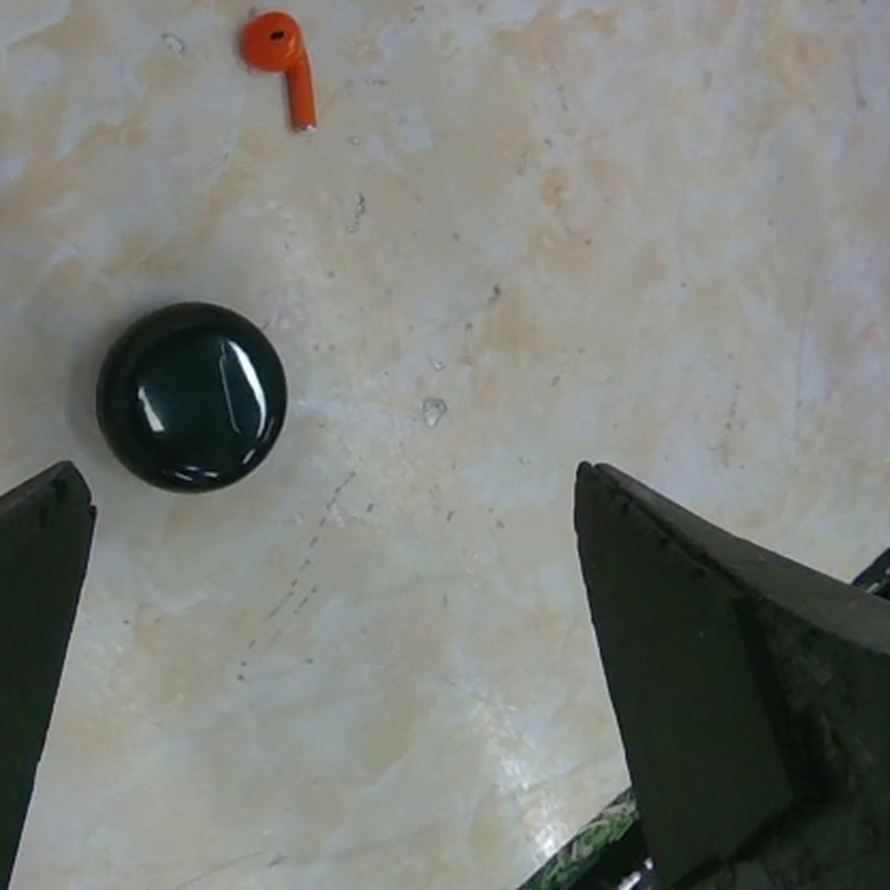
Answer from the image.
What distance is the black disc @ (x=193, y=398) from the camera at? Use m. 0.208 m
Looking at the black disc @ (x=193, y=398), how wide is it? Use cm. 4.7 cm
